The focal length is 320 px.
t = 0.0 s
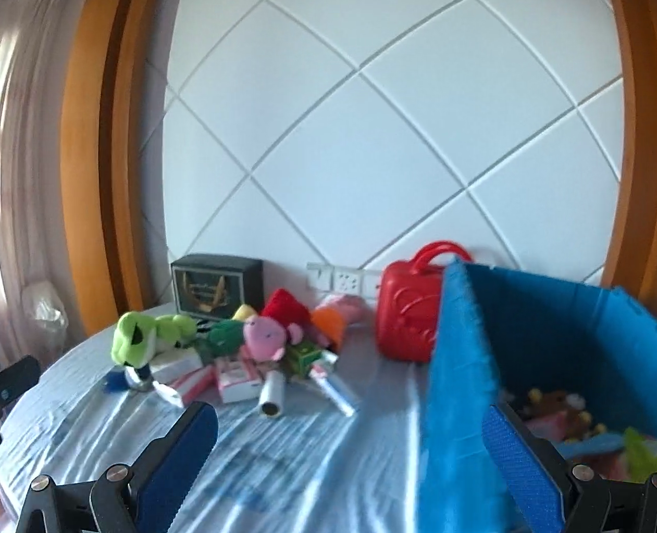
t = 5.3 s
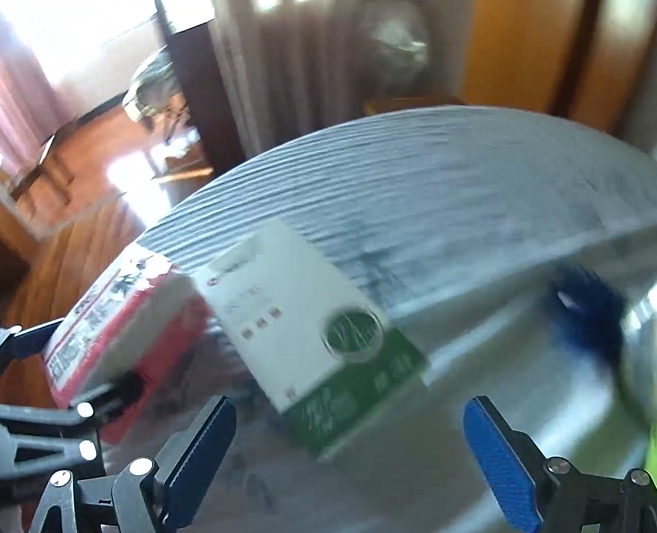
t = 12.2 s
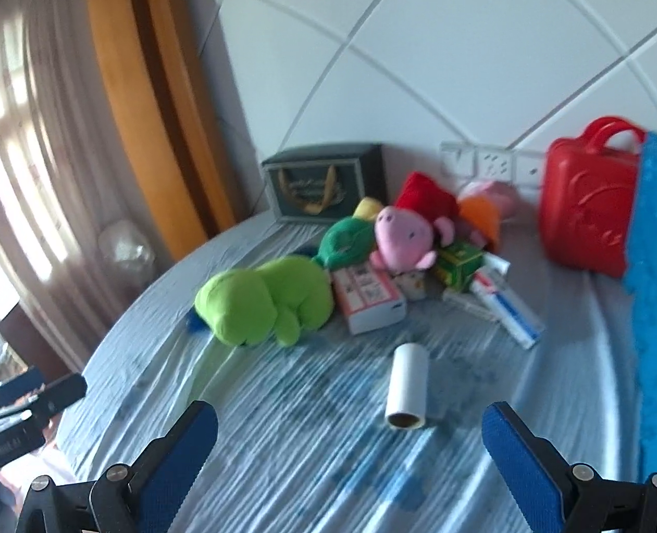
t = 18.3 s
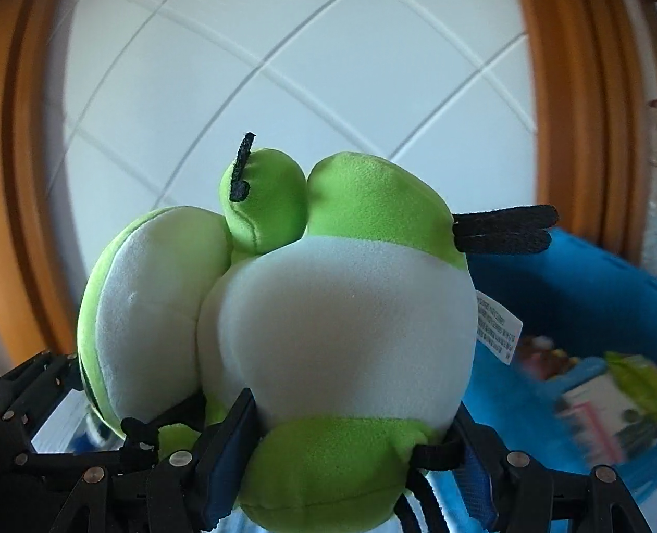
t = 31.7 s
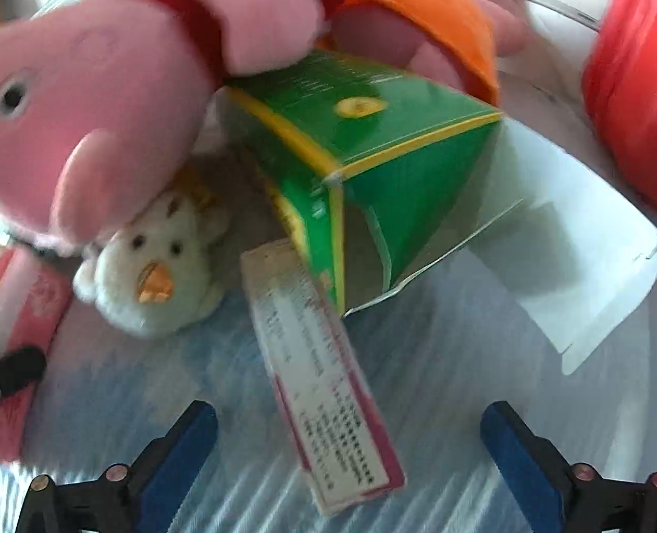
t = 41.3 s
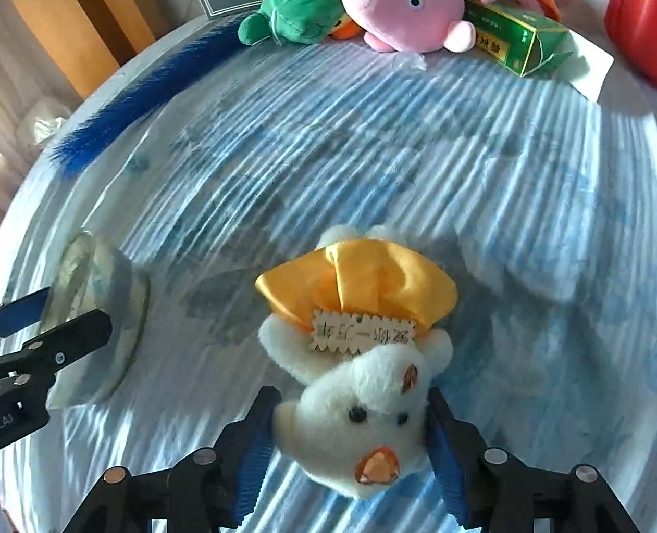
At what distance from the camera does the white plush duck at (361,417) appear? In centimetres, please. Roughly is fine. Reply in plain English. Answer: Depth: 8 cm.
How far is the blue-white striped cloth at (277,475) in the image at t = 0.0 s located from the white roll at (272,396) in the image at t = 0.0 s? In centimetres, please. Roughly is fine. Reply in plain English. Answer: Somewhere around 17 cm.
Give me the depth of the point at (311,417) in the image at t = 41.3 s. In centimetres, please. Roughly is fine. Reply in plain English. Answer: It's roughly 8 cm from the lens.
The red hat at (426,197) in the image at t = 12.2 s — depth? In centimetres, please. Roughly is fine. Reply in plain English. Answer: Estimated at 50 cm.
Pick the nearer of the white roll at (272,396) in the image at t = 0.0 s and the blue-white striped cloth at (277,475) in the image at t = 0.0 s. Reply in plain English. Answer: The blue-white striped cloth is nearer the lens.
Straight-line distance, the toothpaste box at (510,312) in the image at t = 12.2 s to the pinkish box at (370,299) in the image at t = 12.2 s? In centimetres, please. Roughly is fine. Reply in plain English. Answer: Around 20 cm.
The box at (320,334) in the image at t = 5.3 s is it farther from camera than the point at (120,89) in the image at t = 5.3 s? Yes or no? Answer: No.
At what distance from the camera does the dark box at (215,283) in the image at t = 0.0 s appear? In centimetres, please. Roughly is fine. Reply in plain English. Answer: Roughly 87 cm.
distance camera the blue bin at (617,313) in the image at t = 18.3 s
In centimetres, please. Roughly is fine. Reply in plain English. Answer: Maybe 38 cm.
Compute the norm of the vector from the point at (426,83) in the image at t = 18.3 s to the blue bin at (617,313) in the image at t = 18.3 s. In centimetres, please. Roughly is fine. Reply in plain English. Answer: Somewhere around 69 cm.
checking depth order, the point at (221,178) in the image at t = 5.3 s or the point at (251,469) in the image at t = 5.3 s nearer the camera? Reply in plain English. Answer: The point at (251,469) in the image at t = 5.3 s is closer to the camera.
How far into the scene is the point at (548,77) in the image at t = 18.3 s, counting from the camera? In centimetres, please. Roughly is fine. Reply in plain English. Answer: That's 59 cm.
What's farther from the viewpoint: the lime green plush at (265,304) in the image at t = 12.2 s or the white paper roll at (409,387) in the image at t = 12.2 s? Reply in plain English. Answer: The lime green plush lies farther out.
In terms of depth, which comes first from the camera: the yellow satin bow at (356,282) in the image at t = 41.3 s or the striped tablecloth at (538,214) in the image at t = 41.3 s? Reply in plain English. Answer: I'd say the yellow satin bow.
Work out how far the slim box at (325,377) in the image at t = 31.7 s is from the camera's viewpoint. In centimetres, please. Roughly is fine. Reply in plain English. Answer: It's about 11 cm away.
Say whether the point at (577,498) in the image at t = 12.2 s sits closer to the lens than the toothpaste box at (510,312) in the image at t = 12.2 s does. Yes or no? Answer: Yes.
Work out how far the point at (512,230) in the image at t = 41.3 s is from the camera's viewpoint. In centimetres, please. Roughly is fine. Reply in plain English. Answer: It's 14 cm away.
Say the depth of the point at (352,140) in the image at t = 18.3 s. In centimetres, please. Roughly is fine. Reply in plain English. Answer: Its depth is about 76 cm.
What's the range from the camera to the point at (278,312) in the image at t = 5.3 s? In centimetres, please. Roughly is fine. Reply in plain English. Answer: I'd estimate 15 cm.
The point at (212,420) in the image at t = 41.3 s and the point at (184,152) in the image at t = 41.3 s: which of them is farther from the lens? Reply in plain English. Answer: Looks like the point at (184,152) in the image at t = 41.3 s.
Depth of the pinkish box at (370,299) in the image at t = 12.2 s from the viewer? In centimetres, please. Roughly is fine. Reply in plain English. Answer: Looks like 45 cm.
